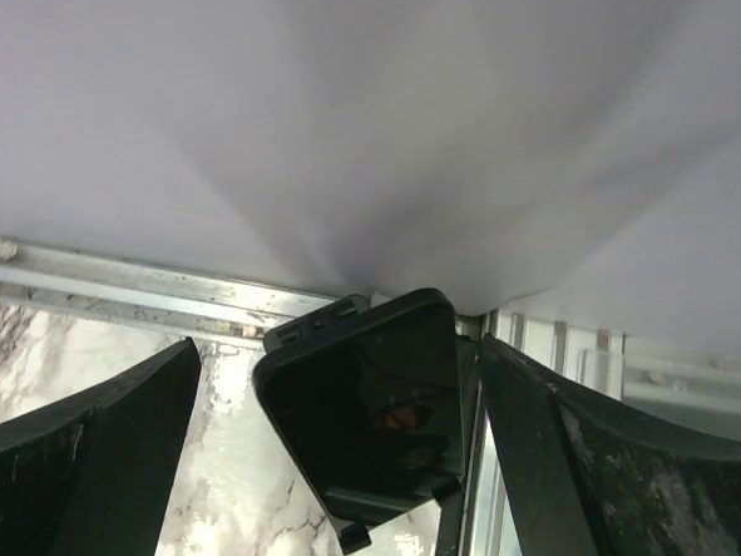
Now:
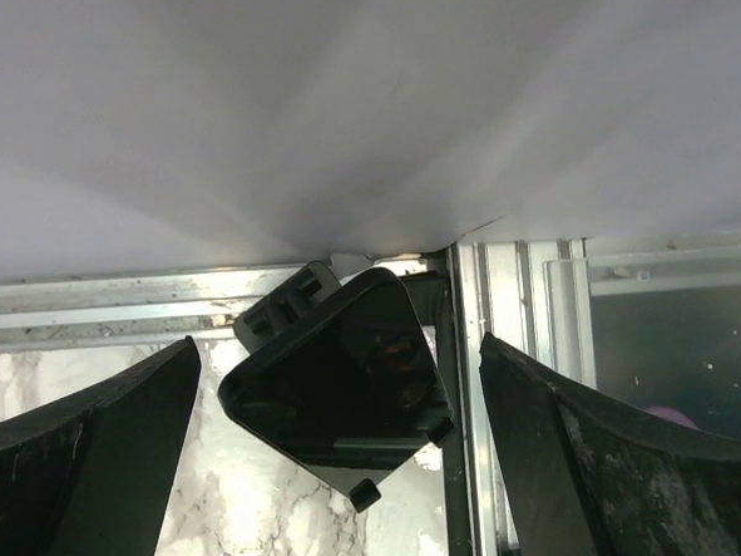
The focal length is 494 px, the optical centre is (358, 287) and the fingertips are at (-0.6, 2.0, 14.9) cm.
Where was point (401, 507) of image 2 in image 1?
out of view
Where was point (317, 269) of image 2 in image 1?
[359, 301]
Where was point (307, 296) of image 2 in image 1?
[342, 319]
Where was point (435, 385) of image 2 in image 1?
[444, 454]
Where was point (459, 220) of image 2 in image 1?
[506, 282]
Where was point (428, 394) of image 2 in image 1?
[434, 461]
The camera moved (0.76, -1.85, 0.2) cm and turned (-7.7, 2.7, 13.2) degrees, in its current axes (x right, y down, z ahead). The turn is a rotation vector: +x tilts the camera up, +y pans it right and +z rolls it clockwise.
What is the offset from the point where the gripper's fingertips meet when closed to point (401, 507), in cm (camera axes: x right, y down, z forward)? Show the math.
In image 1: out of view, so can't triangulate
Depth ≈ 31.2 cm
Right of the camera = (x − centre x) × depth ÷ focal length = (401 − 358) × 31.2 ÷ 494 = 2.7 cm
Down from the camera = (y − centre y) × depth ÷ focal length = (507 − 287) × 31.2 ÷ 494 = 13.9 cm
From the fingertips = (right, down, depth) − fingertips = (2.7, 13.9, 31.2) − (-0.6, 2.0, 14.9) = (3.3, 11.9, 16.3) cm
Between the fingers? no
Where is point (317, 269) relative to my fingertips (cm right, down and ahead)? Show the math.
In image 1: (359, 301)
Lens distortion: small
Without the rotation = (359, 301) rotated by (7.7, -2.7, -13.2) degrees = (331, 237)
Disparity in y = 237 − 269 = -32 px
Pixels from centre = 237 − 287 = -50 px
Depth = (focal length × move down − pixels from centre × move ahead) ÷ disparity = (494 × (-1.85) − (-50) × 0.2) ÷ (-32) = (-913.9 − (-10)) ÷ (-32) = -903.9 ÷ (-32) = 28.2 cm
Right of the camera = (x − centre x) × depth ÷ focal length = (317 − 358) × 28.2 ÷ 494 = -2.3 cm
Down from the camera = (y − centre y) × depth ÷ focal length = (269 − 287) × 28.2 ÷ 494 = -1.0 cm
From the fingertips = (right, down, depth) − fingertips = (-2.3, -1.0, 28.2) − (-0.6, 2.0, 14.9) = (-1.7, -3.0, 13.3) cm
Between the fingers? no
